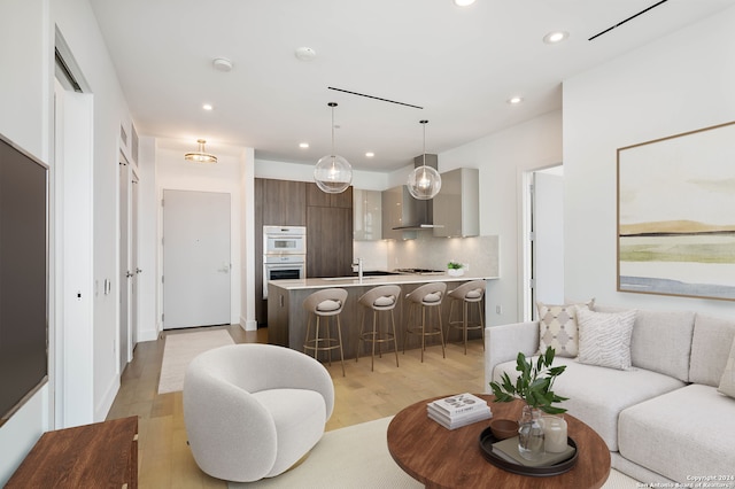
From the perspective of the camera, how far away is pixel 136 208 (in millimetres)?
5125

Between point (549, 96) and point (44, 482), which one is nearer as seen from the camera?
point (44, 482)

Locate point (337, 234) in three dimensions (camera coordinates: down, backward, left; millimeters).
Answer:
(-179, -7113, 559)

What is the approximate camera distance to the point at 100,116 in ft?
9.47

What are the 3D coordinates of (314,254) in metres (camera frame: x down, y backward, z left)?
(0.17, -6.88, 0.95)

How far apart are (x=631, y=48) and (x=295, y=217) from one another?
5075 millimetres

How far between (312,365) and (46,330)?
58.4 inches

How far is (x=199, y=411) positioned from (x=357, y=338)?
8.80 ft

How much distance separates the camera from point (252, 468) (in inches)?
79.7

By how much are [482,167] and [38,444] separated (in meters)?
5.44

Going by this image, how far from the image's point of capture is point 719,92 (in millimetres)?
2633

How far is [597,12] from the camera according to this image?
2.62 meters

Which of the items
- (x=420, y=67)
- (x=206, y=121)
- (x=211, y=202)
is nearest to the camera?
(x=420, y=67)

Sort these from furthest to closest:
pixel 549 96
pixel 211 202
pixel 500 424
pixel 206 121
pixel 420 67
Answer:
pixel 211 202 → pixel 206 121 → pixel 549 96 → pixel 420 67 → pixel 500 424

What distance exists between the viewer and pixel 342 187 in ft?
13.3

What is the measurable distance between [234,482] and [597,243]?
3.27m

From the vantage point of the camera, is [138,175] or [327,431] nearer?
[327,431]

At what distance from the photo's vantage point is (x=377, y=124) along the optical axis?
497 cm

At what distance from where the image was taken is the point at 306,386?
100 inches

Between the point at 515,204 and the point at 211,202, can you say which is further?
the point at 211,202

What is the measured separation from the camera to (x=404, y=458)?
5.13ft

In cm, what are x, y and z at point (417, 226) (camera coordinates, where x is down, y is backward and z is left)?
(-31, -664, -86)

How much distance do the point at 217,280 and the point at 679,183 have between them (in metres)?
6.14
